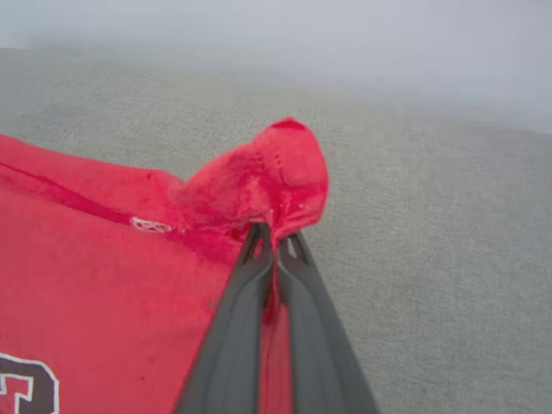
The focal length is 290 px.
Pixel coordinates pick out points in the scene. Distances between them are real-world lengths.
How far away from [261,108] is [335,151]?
0.341 ft

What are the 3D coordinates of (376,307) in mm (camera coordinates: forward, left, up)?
(223, -78, -78)

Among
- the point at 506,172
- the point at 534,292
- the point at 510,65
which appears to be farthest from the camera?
the point at 510,65

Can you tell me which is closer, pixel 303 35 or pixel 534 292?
pixel 534 292

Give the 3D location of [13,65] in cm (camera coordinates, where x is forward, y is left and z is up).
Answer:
(40.2, 39.7, 21.4)

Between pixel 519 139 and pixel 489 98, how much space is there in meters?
0.183

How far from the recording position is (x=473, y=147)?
0.995 ft

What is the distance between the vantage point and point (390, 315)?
22.0 centimetres

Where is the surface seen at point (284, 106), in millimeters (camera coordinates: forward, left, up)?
(334, -9, 117)

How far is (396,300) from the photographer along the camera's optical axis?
0.225m

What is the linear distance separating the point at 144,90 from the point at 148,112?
1.83 inches

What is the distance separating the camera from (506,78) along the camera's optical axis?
0.419m

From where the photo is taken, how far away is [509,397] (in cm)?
19.7

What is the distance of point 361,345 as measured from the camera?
0.211 meters

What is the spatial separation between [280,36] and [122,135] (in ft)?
0.988

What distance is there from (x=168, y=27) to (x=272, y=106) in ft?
1.044

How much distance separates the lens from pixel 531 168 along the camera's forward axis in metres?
0.291

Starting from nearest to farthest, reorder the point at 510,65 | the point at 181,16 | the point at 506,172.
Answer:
1. the point at 506,172
2. the point at 510,65
3. the point at 181,16

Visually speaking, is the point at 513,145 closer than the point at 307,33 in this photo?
Yes

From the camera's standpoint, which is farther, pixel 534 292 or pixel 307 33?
pixel 307 33

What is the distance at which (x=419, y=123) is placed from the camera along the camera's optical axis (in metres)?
0.321

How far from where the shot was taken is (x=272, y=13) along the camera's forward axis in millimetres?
429

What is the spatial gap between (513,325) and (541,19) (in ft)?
1.252
